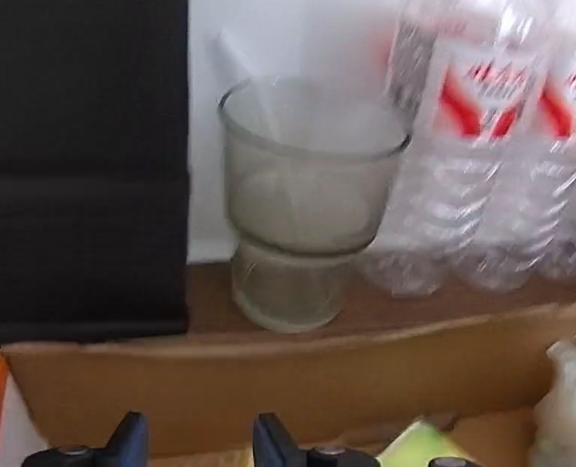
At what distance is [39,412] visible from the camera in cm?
18.2

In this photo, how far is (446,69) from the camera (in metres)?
0.237

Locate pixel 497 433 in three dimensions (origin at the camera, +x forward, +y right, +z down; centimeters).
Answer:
(24.8, 10.6, 9.4)

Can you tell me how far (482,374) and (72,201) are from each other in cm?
18.3

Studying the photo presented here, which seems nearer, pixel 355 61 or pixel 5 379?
pixel 5 379

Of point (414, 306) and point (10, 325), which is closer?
point (10, 325)

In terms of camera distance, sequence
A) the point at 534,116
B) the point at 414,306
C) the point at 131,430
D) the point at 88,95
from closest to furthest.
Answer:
the point at 131,430 → the point at 88,95 → the point at 534,116 → the point at 414,306

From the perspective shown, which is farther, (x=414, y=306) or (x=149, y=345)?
(x=414, y=306)

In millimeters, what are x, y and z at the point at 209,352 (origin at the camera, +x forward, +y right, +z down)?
(183, -26, 40)

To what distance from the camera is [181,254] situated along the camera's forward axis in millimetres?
180

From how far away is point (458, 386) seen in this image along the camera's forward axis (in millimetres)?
233

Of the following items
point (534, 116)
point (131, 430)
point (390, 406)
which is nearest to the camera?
point (131, 430)

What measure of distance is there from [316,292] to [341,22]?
0.448 feet

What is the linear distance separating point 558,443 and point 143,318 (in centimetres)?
17.7

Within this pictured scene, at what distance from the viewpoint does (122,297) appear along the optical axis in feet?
0.610

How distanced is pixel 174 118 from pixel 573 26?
0.217m

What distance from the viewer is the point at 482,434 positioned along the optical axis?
0.246m

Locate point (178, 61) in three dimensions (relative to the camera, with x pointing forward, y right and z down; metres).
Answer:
(0.140, -0.027, -0.045)

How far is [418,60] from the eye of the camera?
24.8 centimetres

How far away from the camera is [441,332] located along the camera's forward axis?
0.676 feet

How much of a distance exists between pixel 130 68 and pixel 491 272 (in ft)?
0.873

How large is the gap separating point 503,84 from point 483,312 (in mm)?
145

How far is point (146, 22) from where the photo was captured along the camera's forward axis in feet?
0.430
